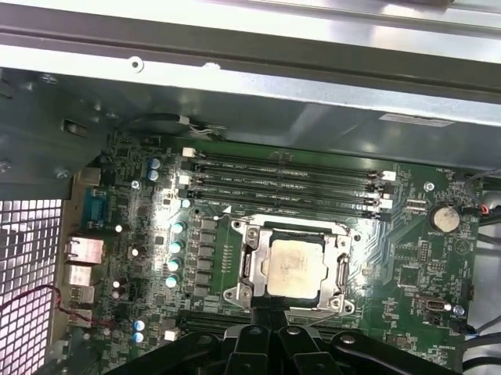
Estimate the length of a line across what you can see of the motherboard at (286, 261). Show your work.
Physical size: about 30.5 cm
Opposite edges: (71, 250), (471, 272)
Size in the image = sqrt((471 - 71)^2 + (272 - 250)^2) = 401 px
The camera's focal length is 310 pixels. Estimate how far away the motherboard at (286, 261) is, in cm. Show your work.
Distance = focal length * physical size / size in the image = 310 * 30.5 / 401 = 23.6 cm
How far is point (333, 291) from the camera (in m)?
0.24
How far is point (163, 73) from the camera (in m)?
0.09
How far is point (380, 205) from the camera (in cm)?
22.8
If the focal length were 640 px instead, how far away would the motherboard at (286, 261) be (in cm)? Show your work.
Distance = focal length * physical size / size in the image = 640 * 30.5 / 401 = 48.7 cm
